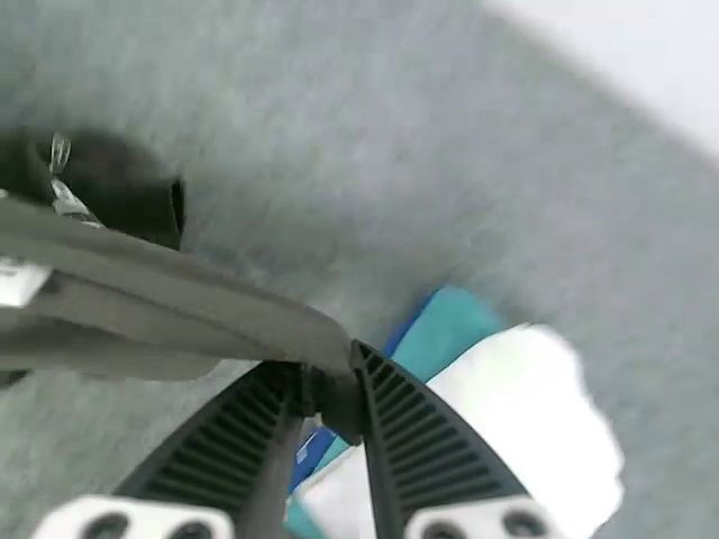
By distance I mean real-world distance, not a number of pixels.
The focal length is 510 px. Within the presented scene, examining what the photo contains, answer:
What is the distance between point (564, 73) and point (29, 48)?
0.383m

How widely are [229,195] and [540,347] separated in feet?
0.691

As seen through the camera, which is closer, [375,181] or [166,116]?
[166,116]

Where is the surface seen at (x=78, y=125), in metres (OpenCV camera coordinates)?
(-0.163, -0.081, 0.284)

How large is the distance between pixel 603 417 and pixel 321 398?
13.63 inches

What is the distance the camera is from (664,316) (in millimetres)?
436

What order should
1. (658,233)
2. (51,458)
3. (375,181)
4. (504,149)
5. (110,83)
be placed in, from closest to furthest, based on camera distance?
(51,458)
(110,83)
(375,181)
(504,149)
(658,233)

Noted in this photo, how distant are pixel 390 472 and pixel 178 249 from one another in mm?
233

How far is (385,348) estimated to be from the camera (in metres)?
0.325

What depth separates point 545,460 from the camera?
0.300 metres

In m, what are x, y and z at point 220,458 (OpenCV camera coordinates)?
(-0.026, 0.033, 0.089)

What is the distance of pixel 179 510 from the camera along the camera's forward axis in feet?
0.242

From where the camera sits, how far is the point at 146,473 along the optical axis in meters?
0.082

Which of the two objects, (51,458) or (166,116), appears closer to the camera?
(51,458)

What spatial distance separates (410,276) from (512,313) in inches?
3.47

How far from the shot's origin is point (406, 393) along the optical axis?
0.363 feet

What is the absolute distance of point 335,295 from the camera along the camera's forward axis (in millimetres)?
328

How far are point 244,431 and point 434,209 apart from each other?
285 mm

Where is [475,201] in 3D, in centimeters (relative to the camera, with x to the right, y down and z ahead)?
(7.8, -5.1, 37.7)

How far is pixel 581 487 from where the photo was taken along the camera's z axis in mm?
304

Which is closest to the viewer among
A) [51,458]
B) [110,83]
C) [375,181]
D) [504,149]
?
[51,458]

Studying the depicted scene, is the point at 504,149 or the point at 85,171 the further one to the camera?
the point at 504,149

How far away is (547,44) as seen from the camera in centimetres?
42.2
